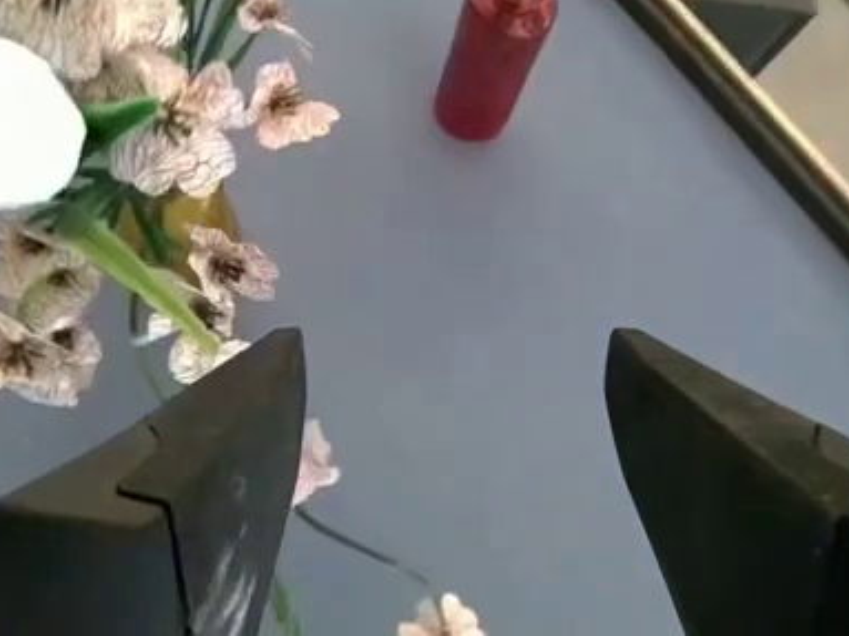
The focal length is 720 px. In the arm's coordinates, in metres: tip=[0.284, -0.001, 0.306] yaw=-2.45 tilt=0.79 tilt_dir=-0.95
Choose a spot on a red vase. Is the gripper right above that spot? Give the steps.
Red vase: pixel (508, 14)
Going straight down, the gripper lands at: (368, 512)
Offset right in the picture ≈ 0.066 m
Offset up in the picture ≈ 0.245 m
Picture right, in the arm's axes = (cos(yaw), sin(yaw)) = (cos(-2.45), sin(-2.45)) = (-0.770, -0.638)
Picture up, in the arm's axes = (-sin(yaw), cos(yaw)) = (0.638, -0.770)
Move = offset right · picture right + offset up · picture up = 0.066 · (-0.770, -0.638) + 0.245 · (0.638, -0.770) = (0.105, -0.231) m
Goal = tip + move = (0.284, -0.001) + (0.105, -0.231) = (0.389, -0.232) m
Length of the move = √(0.105² + (-0.231)²) = 0.254 m
Lined up (within 0.02 m)? 0.254 ≥ 0.02, so no
